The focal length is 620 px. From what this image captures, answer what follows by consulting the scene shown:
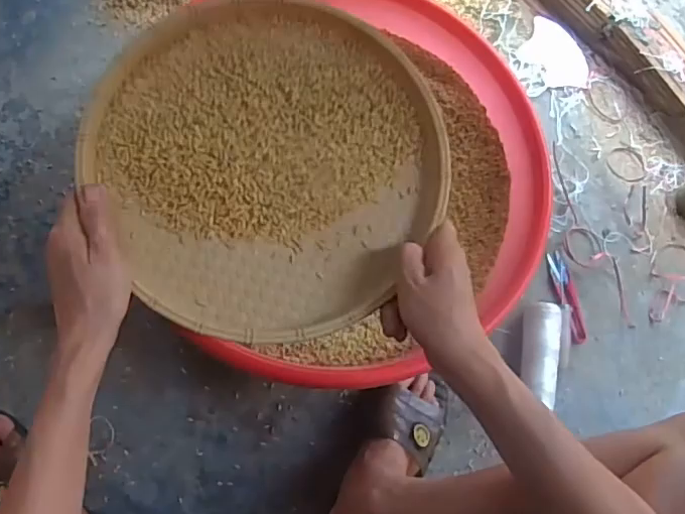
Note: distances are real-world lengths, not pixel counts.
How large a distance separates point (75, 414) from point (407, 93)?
0.342m

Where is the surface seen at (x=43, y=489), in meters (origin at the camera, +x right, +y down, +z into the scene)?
(-0.189, 0.143, 0.338)

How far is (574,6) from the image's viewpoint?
2.740 feet

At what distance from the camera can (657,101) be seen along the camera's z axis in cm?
83.3

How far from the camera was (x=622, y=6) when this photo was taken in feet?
2.641

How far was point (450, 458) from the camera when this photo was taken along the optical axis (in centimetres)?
70.9

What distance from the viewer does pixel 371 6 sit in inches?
27.84

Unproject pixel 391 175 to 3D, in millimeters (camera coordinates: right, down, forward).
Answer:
(38, -62, 467)

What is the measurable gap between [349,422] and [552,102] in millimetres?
527

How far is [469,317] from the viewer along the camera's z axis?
1.303ft

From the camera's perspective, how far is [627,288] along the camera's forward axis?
787 millimetres

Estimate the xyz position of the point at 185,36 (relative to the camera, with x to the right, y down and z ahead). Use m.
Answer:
(-0.119, -0.176, 0.455)

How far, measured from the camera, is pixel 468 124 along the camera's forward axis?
0.707m

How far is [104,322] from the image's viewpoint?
0.376 meters

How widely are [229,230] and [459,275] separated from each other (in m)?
0.163
